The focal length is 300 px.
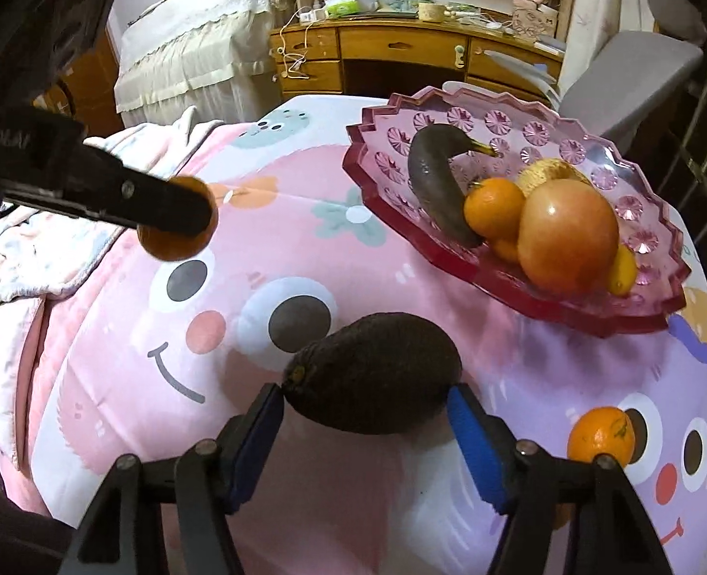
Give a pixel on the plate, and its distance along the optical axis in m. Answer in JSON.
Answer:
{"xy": [584, 322], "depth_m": 0.097}

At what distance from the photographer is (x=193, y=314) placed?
0.659 ft

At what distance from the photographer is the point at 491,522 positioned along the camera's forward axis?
109mm

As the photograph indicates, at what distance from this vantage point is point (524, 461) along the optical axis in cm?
6.0

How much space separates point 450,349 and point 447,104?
246mm

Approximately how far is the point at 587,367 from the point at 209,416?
249 mm

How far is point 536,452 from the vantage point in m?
0.062

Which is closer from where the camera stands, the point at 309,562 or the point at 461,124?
the point at 309,562

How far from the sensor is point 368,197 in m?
0.143

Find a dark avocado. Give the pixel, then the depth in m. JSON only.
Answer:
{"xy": [374, 373], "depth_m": 0.107}

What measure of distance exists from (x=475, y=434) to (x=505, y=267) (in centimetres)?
12.7

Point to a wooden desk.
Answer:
[389, 51]

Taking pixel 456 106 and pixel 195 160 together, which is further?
pixel 195 160

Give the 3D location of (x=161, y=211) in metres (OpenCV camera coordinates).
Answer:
(-0.071, -0.029, 0.092)

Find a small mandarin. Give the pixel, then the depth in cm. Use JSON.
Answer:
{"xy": [601, 436], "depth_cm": 9.7}

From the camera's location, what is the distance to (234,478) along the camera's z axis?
6.0 cm

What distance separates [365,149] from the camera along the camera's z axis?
7.16 inches

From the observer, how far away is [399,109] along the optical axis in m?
0.226

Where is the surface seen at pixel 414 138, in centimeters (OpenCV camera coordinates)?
(4.6, -11.7, 20.9)

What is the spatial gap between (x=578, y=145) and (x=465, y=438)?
1.000 feet

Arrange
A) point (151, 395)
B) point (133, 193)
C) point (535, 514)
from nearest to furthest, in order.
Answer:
1. point (535, 514)
2. point (133, 193)
3. point (151, 395)
